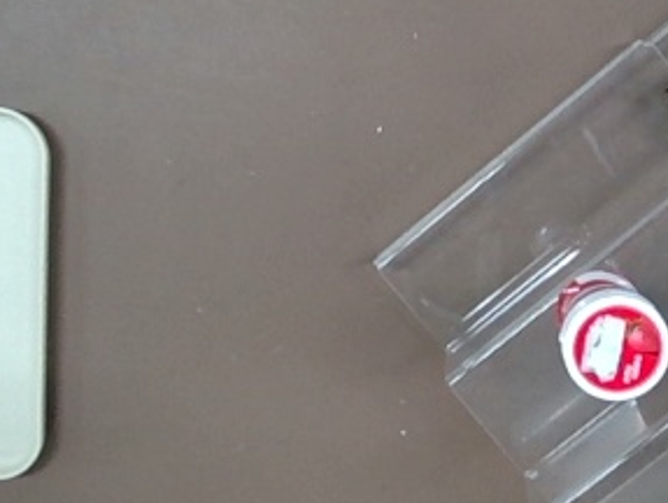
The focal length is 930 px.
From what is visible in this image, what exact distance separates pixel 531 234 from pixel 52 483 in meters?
0.380

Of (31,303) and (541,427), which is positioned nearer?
(541,427)

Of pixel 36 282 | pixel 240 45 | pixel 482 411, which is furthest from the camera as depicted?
pixel 36 282

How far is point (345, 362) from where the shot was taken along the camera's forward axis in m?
0.637

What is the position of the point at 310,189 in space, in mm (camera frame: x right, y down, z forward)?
(-15, -41, 623)

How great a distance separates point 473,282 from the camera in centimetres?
60.9

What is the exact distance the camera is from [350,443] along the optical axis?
2.118ft

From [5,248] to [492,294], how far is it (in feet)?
1.085

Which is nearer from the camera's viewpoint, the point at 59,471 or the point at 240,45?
the point at 240,45

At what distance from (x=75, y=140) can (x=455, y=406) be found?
311 millimetres

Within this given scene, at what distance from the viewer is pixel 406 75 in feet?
1.964

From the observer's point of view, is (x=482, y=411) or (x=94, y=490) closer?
(x=482, y=411)

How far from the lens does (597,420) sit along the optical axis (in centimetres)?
56.4

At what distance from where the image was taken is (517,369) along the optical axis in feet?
1.898

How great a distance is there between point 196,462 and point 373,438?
4.94 inches

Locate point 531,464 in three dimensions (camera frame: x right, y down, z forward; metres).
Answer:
(0.126, 0.136, 0.583)

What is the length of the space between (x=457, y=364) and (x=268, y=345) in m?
0.133

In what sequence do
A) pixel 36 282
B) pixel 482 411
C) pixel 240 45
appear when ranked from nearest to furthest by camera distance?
pixel 482 411
pixel 240 45
pixel 36 282

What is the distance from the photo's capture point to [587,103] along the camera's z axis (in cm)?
57.6

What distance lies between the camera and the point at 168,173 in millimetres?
640

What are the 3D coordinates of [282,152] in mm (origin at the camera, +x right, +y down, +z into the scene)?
(-33, -66, 622)

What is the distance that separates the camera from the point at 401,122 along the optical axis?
604 millimetres

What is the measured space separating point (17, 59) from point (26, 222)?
10.9 centimetres
